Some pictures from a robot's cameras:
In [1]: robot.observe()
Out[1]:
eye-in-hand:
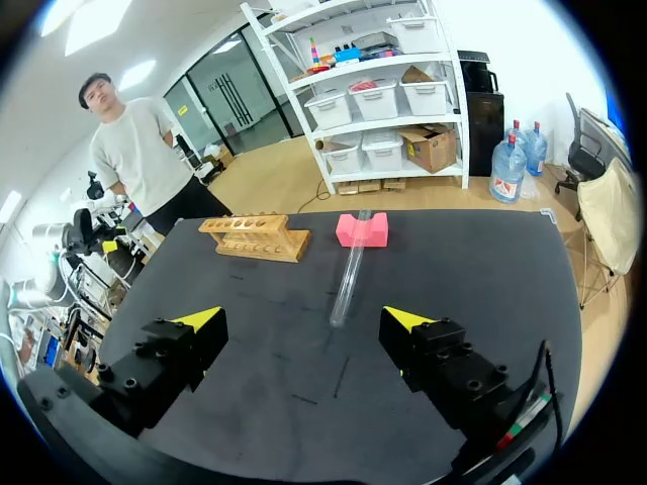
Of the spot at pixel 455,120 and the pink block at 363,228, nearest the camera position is the pink block at 363,228.
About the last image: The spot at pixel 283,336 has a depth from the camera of 0.289 m.
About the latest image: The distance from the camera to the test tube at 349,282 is 0.303 m.
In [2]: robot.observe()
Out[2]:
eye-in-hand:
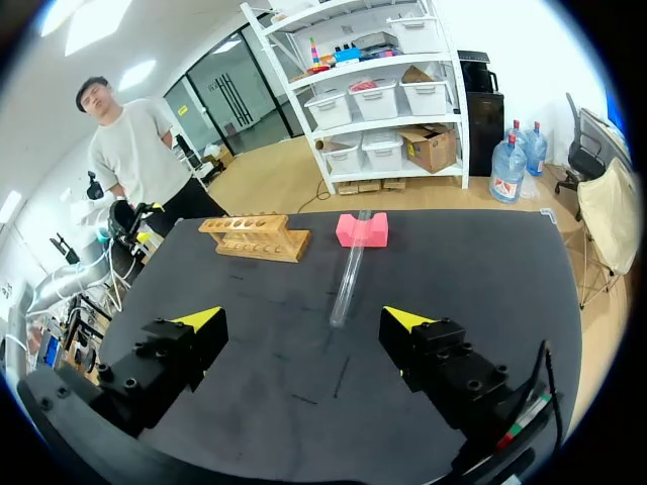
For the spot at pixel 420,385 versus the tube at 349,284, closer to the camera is the spot at pixel 420,385.
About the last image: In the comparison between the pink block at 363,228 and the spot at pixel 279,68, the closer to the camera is the pink block at 363,228.
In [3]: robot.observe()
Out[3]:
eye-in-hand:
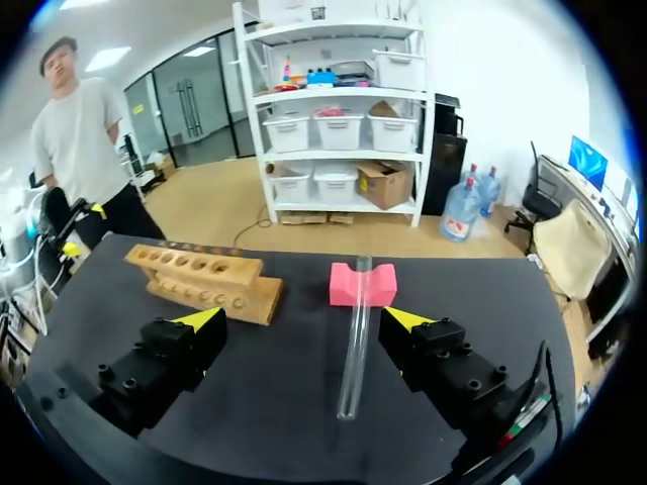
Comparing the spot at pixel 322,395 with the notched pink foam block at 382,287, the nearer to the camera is the spot at pixel 322,395.
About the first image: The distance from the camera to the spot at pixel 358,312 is 0.276 m.
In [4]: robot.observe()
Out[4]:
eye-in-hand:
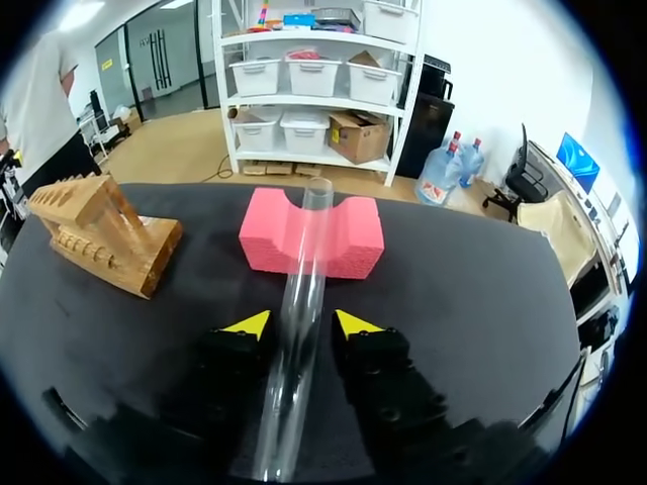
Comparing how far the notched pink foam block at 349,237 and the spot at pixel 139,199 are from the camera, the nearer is the notched pink foam block at 349,237.
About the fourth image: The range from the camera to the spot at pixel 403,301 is 0.132 m.
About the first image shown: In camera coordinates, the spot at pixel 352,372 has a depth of 0.220 m.
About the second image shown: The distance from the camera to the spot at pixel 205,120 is 3.727 m.
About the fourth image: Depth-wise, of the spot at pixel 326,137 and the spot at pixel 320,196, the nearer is the spot at pixel 320,196.
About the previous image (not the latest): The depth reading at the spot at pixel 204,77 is 2.447 m.
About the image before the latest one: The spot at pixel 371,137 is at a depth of 1.301 m.
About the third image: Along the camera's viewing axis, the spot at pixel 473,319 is 0.210 m out.
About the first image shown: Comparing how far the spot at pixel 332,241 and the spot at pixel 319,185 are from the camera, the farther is the spot at pixel 319,185.
